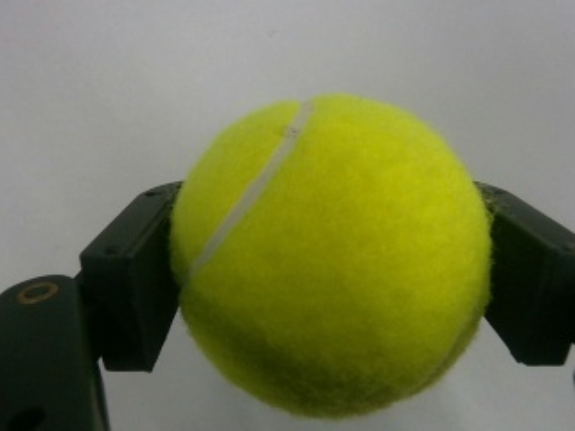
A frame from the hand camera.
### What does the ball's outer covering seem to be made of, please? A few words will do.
Fuzzy felt

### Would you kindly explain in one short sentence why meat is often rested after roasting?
Resting helps the meat keep its juices when it is sliced.

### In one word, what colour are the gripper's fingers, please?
Black

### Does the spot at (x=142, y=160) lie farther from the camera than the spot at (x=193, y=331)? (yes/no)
yes

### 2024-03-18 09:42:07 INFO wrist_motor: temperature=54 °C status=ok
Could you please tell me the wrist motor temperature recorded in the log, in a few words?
54 °C

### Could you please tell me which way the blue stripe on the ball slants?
The stripe is whitish, not blue.

